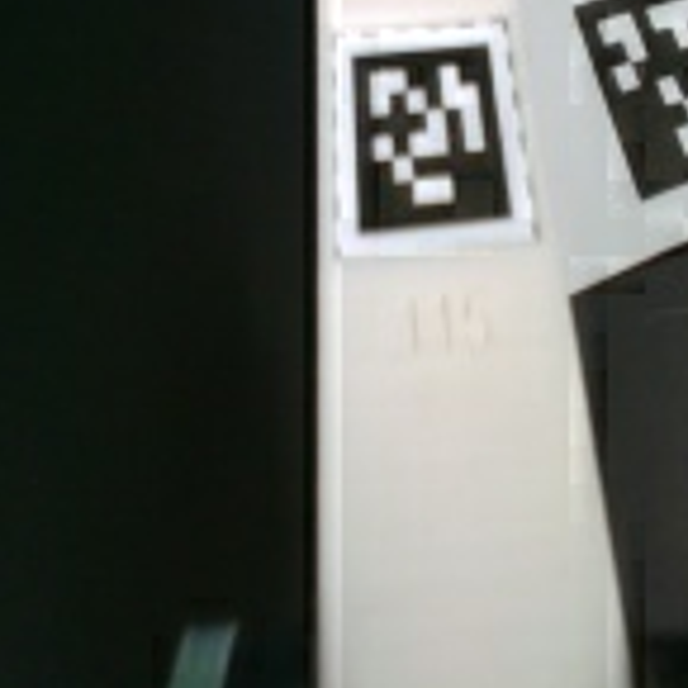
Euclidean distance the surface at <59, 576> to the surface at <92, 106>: 3.4 inches.
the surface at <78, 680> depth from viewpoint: 6.9 inches.
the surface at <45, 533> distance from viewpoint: 7.4 inches.
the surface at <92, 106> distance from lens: 9.1 inches.
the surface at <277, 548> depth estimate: 7.2 inches.
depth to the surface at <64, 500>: 7.5 inches.
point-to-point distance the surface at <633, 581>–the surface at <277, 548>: 3.4 inches.
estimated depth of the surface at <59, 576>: 7.2 inches.
